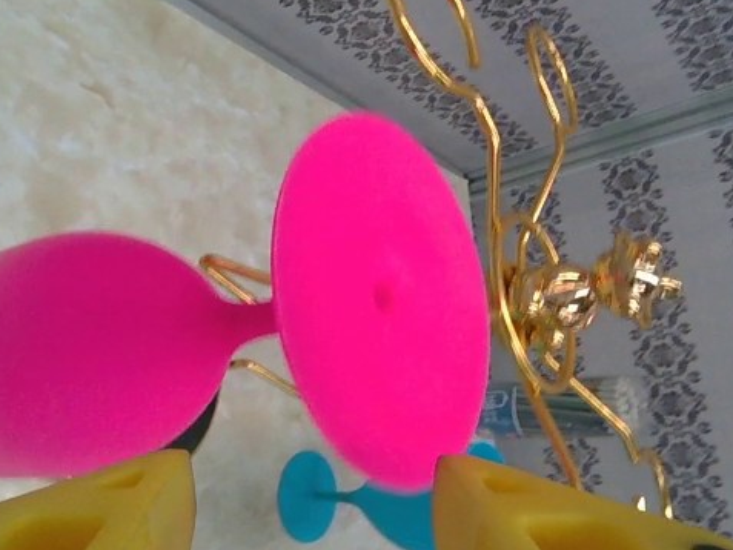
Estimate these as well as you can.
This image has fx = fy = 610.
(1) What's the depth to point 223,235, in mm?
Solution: About 500 mm
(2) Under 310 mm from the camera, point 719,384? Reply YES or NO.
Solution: NO
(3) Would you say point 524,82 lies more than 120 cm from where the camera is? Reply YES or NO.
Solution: NO
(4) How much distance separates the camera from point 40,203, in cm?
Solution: About 37.5 cm
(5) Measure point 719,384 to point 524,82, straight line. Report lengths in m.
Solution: About 0.425 m
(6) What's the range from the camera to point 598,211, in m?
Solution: About 0.870 m
